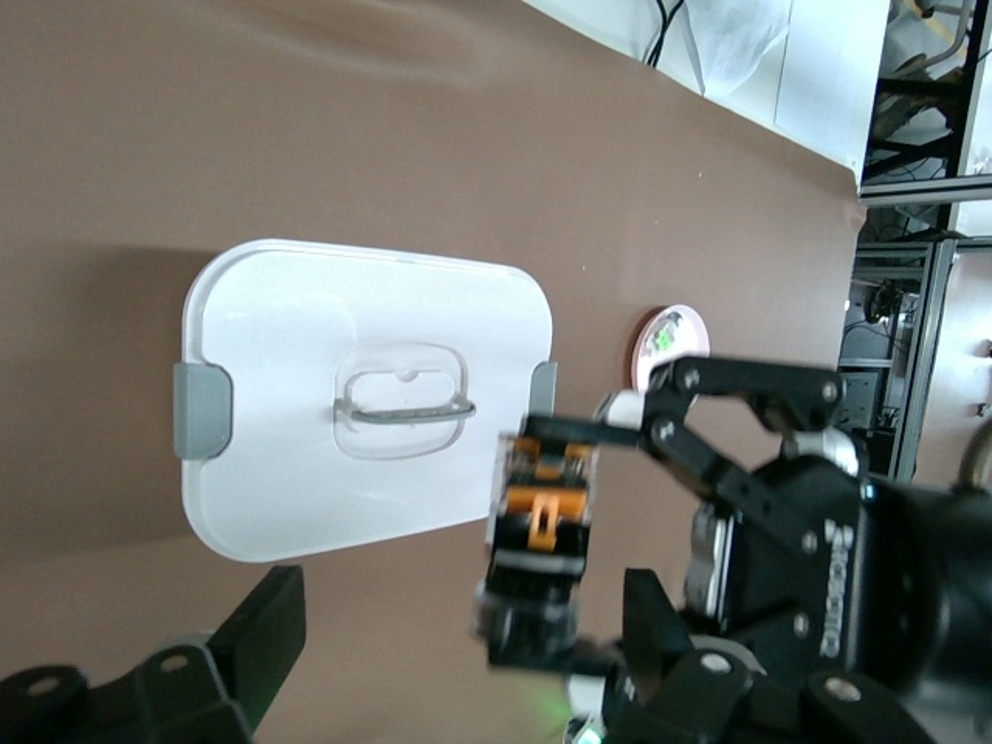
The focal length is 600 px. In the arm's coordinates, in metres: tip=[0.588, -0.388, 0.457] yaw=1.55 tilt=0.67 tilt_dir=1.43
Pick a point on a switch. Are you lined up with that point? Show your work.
Switch: at (540, 537)
Where the gripper would land if it went straight down: (204, 418)
Gap right in the picture ≈ 0.035 m
Gap up in the picture ≈ 0.007 m (as if seen from straight overhead; perspective puts the point's pixel below the landing spot)
Picture right, in the arm's axes = (cos(yaw), sin(yaw)) = (cos(1.55), sin(1.55)) = (0.021, 1.000)
Picture up, in the arm's axes = (-sin(yaw), cos(yaw)) = (-1.000, 0.021)
Move = gap right × picture right + gap up × picture up = 0.035 × (0.021, 1.000) + 0.007 × (-1.000, 0.021) = (-0.006, 0.035) m
New position = tip + move = (0.588, -0.388) + (-0.006, 0.035) = (0.582, -0.353) m
Distance to move = √((-0.006)² + 0.035²) = 0.036 m
Lined up (within 0.02 m)? 0.036 ≥ 0.02, so no
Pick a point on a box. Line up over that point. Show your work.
Box: at (310, 355)
Where the gripper would land if it went straight down: (204, 418)
Gap right in the picture ≈ 0.076 m
Gap up in the picture ≈ 0.035 m
Picture right, in the arm's axes = (cos(yaw), sin(yaw)) = (cos(1.55), sin(1.55)) = (0.021, 1.000)
Picture up, in the arm's axes = (-sin(yaw), cos(yaw)) = (-1.000, 0.021)
Move = gap right × picture right + gap up × picture up = 0.076 × (0.021, 1.000) + 0.035 × (-1.000, 0.021) = (-0.033, 0.077) m
New position = tip + move = (0.588, -0.388) + (-0.033, 0.077) = (0.555, -0.311) m
Distance to move = √((-0.033)² + 0.077²) = 0.084 m
Lined up already (within 0.02 m)? 0.084 ≥ 0.02, so no
